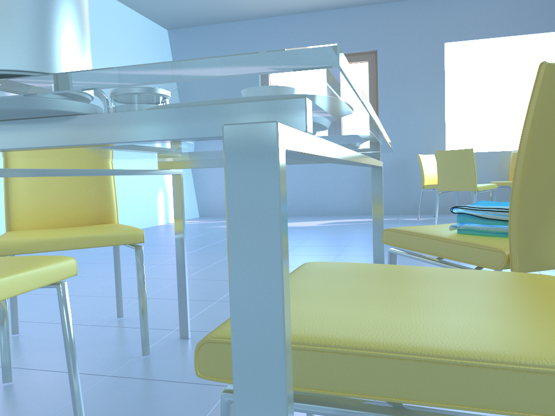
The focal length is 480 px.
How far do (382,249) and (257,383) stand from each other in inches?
45.7

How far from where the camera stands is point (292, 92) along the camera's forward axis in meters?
0.31

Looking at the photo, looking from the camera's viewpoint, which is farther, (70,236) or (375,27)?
(375,27)

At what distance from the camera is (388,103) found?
5.72m

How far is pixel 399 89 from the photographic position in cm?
568

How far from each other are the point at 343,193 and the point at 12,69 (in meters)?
5.67

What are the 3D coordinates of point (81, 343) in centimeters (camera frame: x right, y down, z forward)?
(-64, 44, 157)

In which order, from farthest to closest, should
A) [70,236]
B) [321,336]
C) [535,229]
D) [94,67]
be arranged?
[94,67] > [70,236] > [535,229] > [321,336]

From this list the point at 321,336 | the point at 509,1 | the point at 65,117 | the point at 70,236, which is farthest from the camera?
the point at 509,1

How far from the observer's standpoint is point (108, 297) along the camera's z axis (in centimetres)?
218

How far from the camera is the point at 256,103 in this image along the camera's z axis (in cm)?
35

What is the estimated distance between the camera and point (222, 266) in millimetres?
2826

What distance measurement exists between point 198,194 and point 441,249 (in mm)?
5588

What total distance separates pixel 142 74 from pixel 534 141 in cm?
78

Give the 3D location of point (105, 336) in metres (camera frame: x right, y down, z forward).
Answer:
(-0.58, 0.44, 1.63)

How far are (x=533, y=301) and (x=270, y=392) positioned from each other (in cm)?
40

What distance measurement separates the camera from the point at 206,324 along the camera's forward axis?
1721 mm

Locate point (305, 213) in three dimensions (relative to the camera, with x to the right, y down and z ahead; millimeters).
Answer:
(360, 72, 6083)

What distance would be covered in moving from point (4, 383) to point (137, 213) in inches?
156

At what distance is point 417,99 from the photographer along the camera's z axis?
18.5 ft

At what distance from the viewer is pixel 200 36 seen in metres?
6.27

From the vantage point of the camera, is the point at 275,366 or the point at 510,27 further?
the point at 510,27

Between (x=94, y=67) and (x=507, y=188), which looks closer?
(x=94, y=67)
